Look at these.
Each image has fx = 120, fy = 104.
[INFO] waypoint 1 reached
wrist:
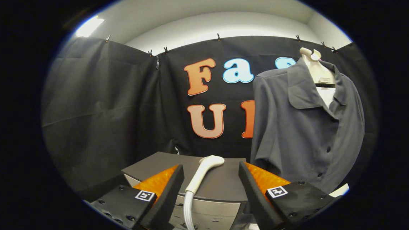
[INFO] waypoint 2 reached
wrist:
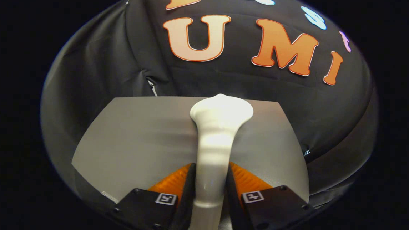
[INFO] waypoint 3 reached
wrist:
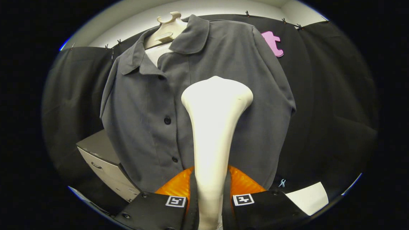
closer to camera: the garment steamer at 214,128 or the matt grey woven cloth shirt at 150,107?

The garment steamer.

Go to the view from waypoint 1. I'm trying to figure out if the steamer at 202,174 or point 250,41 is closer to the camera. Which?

The steamer at 202,174.

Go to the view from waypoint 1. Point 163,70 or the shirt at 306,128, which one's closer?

The shirt at 306,128.

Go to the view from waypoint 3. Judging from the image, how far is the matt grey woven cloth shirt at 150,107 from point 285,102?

0.247 m.

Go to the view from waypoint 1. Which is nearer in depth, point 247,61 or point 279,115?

Point 279,115.

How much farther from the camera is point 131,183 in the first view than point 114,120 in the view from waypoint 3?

0.137 m.

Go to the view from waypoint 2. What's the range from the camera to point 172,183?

0.092 m.

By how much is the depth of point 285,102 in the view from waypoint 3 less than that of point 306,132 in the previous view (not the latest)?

0.533 m.

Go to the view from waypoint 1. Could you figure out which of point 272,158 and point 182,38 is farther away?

Point 182,38.

